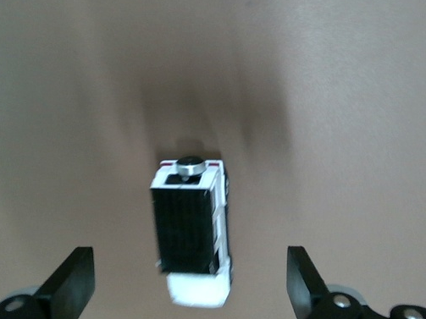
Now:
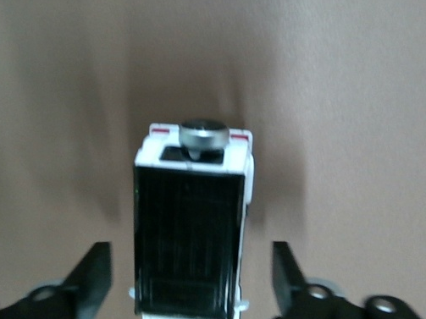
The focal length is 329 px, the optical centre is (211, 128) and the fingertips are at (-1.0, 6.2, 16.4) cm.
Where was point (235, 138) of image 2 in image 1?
[211, 165]
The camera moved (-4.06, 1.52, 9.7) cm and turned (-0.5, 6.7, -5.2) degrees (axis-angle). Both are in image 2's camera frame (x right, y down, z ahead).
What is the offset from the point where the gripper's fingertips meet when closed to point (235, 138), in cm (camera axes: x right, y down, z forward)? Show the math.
Match in image 1: (211, 165)
Lens distortion: small
Corrected for the turn = (211, 165) rotated by (0.5, -6.7, 5.2) degrees = (169, 160)
Parallax in x = 169 − 235 = -66 px
Pixels from centre = 169 − 211 = -42 px
Depth = (focal length × move right − pixels from centre × move ahead) ÷ parallax = (329 × (-4.06) − (-42) × 9.7) ÷ (-66) = (-1335.74 − (-407.4)) ÷ (-66) = -928.34 ÷ (-66) = 14.1 cm
Right of the camera = (x − centre x) × depth ÷ focal length = (235 − 211) × 14.1 ÷ 329 = 1.0 cm
Down from the camera = (y − centre y) × depth ÷ focal length = (138 − 128) × 14.1 ÷ 329 = 0.4 cm
From the fingertips = (right, down, depth) − fingertips = (1.0, 0.4, 14.1) − (-1.0, 6.2, 16.4) = (2.0, -5.8, -2.3) cm
Would closing now pinch that exact spot? no
